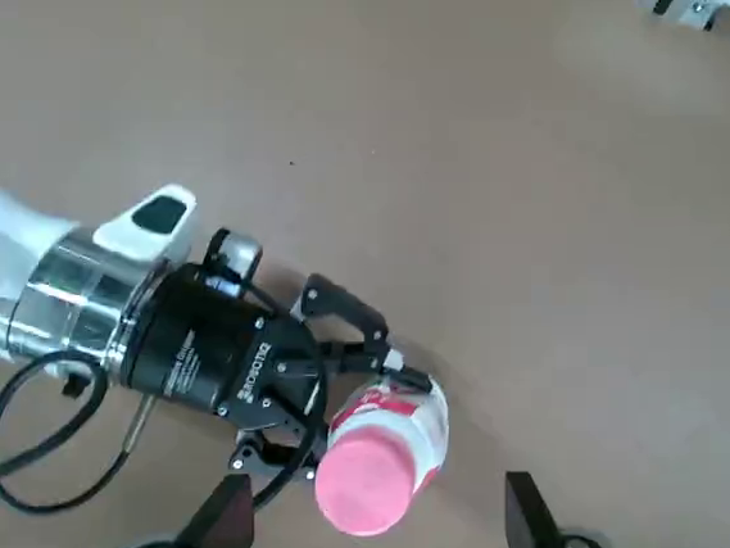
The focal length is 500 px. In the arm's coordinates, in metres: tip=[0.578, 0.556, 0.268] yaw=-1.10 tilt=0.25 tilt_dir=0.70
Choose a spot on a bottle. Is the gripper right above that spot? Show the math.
Bottle: pixel (386, 452)
Going straight down, the gripper lands at: (401, 445)
Gap right in the image ≈ -0.006 m
Gap up in the image ≈ -0.003 m
Image right, in the arm's axes = (cos(yaw), sin(yaw)) = (cos(-1.10), sin(-1.10)) = (0.454, -0.891)
Image up, in the arm's axes = (-sin(yaw), cos(yaw)) = (0.891, 0.454)
Move = gap right · image right + gap up · image up = -0.006 · (0.454, -0.891) + (-0.003) · (0.891, 0.454) = (-0.005, 0.004) m
New position = tip + move = (0.578, 0.556) + (-0.005, 0.004) = (0.573, 0.560) m
Length of the move = √((-0.005)² + 0.004²) = 0.006 m
Lined up (within 0.02 m)? 0.006 < 0.02, so yes
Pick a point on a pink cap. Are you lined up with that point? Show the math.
Pink cap: pixel (366, 472)
Going straight down, the gripper lands at: (401, 445)
Gap right in the image ≈ -0.015 m
Gap up in the image ≈ -0.012 m
Image right, in the arm's axes = (cos(yaw), sin(yaw)) = (cos(-1.10), sin(-1.10)) = (0.454, -0.891)
Image up, in the arm's axes = (-sin(yaw), cos(yaw)) = (0.891, 0.454)
Move = gap right · image right + gap up · image up = -0.015 · (0.454, -0.891) + (-0.012) · (0.891, 0.454) = (-0.018, 0.008) m
New position = tip + move = (0.578, 0.556) + (-0.018, 0.008) = (0.560, 0.564) m
Length of the move = √((-0.018)² + 0.008²) = 0.01970 m
Lined up (within 0.02 m)? 0.01970 < 0.02, so yes
